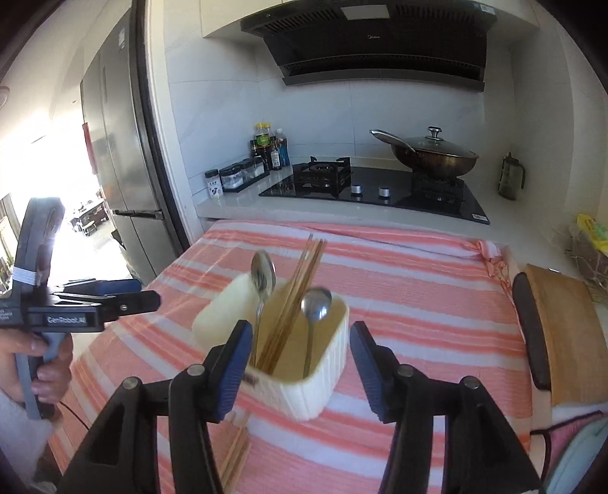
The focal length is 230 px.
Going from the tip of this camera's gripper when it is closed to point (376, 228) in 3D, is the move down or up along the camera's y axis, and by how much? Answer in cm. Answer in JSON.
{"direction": "up", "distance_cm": 11.9}

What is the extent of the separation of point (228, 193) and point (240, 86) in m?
0.561

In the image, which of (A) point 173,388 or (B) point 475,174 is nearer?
(A) point 173,388

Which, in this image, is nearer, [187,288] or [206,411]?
[206,411]

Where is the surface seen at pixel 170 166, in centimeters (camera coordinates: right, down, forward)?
(-44.8, -33.6, 67.2)

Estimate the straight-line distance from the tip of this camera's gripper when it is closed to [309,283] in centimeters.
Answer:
15.2

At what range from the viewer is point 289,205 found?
0.683 metres

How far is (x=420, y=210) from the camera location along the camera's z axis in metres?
0.573

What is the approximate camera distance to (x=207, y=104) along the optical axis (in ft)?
2.379

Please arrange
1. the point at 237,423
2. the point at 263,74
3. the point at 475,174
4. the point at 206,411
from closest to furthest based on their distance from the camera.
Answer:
1. the point at 206,411
2. the point at 237,423
3. the point at 475,174
4. the point at 263,74

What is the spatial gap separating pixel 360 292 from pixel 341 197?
14.10 inches

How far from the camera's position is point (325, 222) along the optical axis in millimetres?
606

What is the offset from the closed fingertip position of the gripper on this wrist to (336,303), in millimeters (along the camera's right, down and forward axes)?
(40, 9, 131)

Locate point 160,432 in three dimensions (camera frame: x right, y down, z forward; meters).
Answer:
(-0.205, 0.250, 0.229)

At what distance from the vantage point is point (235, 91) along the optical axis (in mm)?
824

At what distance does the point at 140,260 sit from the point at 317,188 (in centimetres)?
130.4

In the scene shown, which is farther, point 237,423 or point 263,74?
point 263,74

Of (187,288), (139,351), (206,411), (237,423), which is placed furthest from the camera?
(187,288)

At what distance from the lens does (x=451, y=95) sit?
2.076ft

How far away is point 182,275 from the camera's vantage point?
548mm

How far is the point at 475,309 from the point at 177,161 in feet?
3.121

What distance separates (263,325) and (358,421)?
184 mm

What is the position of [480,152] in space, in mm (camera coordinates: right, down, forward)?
(787, -480, 707)

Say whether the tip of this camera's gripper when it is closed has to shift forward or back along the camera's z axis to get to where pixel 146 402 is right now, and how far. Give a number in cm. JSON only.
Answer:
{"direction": "back", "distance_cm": 7.0}

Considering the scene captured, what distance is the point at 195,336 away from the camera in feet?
0.784

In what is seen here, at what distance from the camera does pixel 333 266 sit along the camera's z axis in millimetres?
503

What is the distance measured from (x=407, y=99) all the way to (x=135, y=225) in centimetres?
151.5
